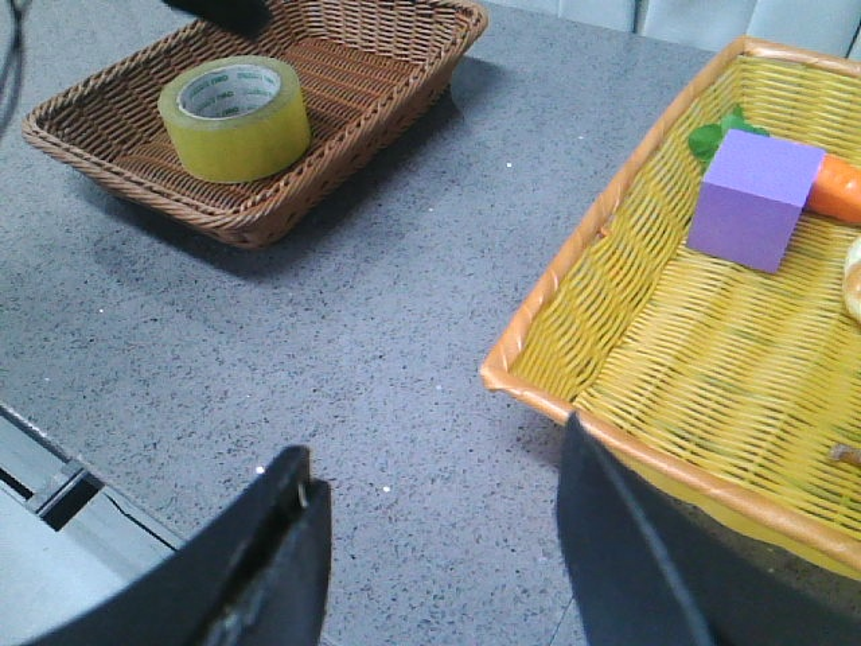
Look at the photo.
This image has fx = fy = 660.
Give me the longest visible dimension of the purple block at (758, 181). 8.1 cm
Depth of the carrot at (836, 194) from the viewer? 44.6 cm
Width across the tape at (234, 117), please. 10.3 cm
